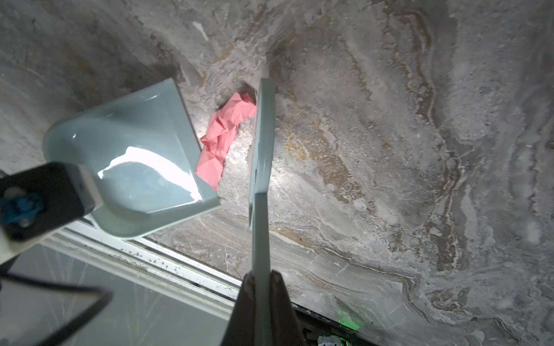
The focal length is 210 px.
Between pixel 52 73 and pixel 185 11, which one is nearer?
pixel 185 11

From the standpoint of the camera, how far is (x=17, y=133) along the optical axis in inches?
8.10

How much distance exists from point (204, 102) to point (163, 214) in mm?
129

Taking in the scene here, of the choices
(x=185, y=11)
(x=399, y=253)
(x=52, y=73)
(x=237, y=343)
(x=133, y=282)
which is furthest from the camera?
(x=133, y=282)

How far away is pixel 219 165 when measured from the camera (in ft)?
0.702

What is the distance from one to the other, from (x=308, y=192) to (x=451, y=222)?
15.7 centimetres

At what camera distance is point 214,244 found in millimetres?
271

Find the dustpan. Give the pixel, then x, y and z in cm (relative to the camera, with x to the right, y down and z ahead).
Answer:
[127, 128], at (-14.2, -4.0, 18.9)

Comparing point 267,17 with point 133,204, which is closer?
point 267,17

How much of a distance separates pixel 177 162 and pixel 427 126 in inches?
9.41

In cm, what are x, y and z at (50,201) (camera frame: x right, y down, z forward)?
(-12.0, 1.4, 10.3)

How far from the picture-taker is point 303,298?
12.31 inches

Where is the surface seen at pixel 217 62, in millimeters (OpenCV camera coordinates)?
(-52, -89, 174)

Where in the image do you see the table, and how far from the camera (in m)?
(412, 119), 0.194 m

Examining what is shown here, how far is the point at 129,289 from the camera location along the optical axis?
312 millimetres

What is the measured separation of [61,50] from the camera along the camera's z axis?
17.0 centimetres

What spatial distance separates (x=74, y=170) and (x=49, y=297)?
0.390 metres

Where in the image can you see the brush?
(264, 135)

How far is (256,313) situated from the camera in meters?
0.078

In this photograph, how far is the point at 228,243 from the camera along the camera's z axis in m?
0.269
